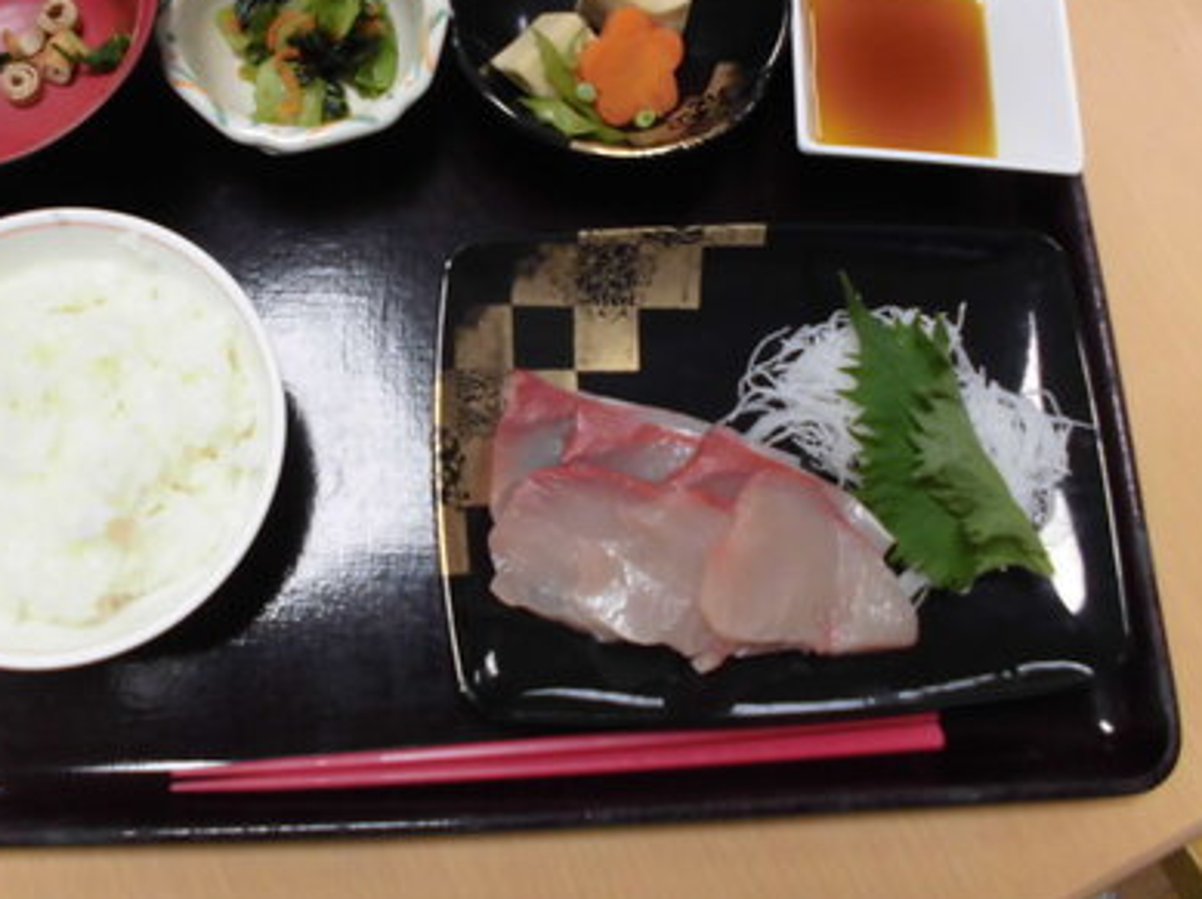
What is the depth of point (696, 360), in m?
0.355
